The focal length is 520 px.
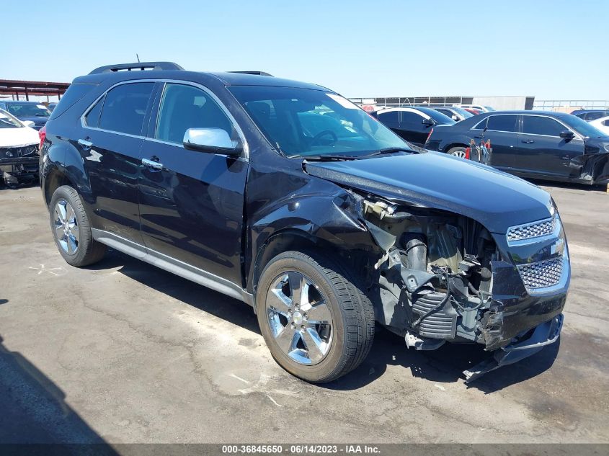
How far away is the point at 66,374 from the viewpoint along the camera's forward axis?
3.38m

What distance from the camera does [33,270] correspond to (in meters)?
5.37

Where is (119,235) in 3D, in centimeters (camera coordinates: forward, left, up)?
(472, 168, -7)

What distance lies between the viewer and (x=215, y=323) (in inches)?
166

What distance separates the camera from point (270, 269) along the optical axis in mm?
3379

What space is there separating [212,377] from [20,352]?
140 centimetres

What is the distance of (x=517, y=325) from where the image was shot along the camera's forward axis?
299cm

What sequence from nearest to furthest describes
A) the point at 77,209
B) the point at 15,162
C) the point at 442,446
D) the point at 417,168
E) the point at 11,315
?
the point at 442,446 < the point at 417,168 < the point at 11,315 < the point at 77,209 < the point at 15,162

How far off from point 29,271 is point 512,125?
1036 cm

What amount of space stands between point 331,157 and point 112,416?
2.10m

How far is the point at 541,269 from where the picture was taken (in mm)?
3100

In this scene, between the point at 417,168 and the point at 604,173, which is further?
the point at 604,173

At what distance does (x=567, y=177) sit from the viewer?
11156 mm

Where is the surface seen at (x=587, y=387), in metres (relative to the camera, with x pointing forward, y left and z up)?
(3.42, -1.85, -1.04)

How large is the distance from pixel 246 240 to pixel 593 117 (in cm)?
1905

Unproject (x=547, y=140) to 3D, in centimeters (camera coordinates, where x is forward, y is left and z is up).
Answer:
(1129, -525, 190)

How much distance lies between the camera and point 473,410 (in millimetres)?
3123

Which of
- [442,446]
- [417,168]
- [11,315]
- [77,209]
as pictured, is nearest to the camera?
[442,446]

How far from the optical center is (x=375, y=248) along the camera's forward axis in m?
2.96

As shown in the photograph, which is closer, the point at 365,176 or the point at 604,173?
the point at 365,176

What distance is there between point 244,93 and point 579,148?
9331 millimetres

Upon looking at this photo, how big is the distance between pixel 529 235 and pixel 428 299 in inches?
29.1
